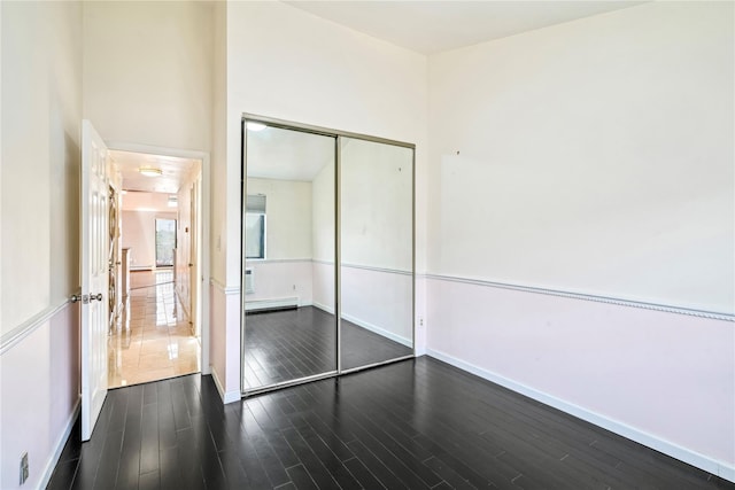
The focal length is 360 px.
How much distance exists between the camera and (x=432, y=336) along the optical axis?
12.7 feet

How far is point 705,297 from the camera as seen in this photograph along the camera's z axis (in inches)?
80.4

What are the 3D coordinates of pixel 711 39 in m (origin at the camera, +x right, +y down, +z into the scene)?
(1.96, -1.17, 2.02)

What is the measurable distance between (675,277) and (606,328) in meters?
0.54

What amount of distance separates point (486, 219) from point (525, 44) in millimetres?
1478

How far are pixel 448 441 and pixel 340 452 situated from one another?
0.70 meters

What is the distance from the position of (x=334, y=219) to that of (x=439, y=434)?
2.03 meters

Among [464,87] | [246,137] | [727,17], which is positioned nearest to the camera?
[727,17]

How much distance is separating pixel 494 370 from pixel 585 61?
258 cm

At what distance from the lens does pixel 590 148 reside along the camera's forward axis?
99.6 inches

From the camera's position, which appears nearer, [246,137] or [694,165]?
[694,165]

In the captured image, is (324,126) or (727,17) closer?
(727,17)

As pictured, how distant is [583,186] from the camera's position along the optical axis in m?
2.57

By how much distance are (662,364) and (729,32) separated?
194 centimetres

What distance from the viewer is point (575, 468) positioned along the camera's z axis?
205cm

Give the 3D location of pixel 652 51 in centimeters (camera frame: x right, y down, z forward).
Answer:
(180, -122, 224)

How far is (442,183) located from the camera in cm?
371

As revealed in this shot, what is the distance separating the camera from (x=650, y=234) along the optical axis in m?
2.25

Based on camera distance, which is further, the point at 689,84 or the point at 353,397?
the point at 353,397

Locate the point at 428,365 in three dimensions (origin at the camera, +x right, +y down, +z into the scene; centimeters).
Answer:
(63, 124, 365)

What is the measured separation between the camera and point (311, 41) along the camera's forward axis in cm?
318

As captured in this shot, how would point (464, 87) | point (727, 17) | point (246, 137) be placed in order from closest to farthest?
point (727, 17)
point (246, 137)
point (464, 87)

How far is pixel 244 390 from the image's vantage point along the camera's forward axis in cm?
292
